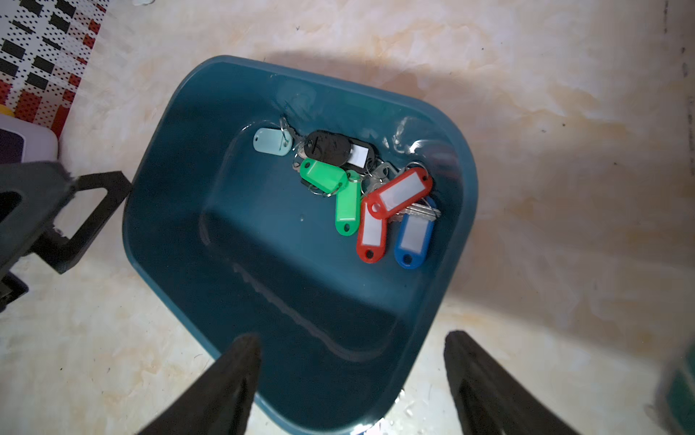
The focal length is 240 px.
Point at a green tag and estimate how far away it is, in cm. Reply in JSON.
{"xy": [348, 195], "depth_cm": 18.9}
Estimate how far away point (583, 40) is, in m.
0.158
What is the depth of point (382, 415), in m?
0.108
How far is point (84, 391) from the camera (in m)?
0.279
